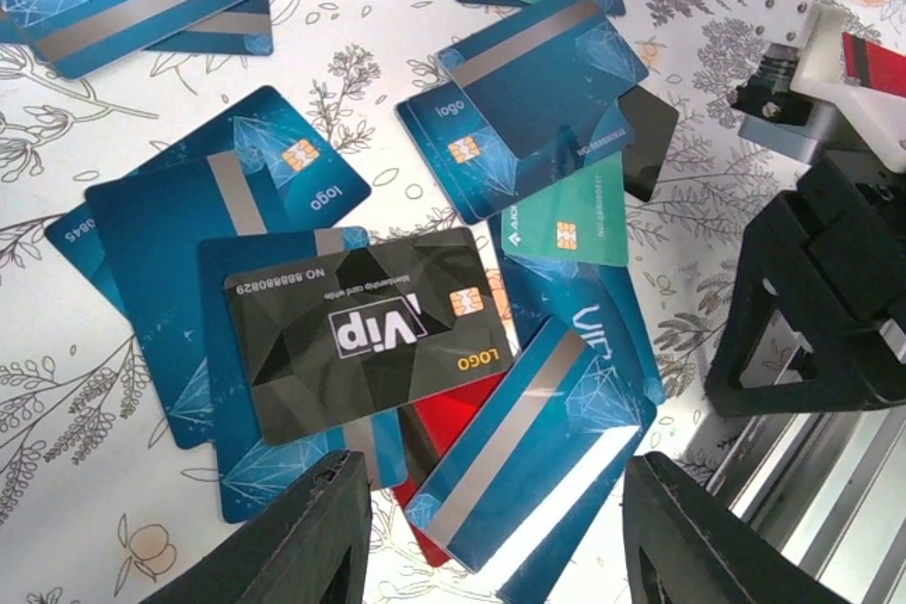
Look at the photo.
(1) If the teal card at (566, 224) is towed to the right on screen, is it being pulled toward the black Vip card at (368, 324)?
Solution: No.
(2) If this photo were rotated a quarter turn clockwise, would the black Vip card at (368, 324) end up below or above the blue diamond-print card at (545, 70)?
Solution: Above.
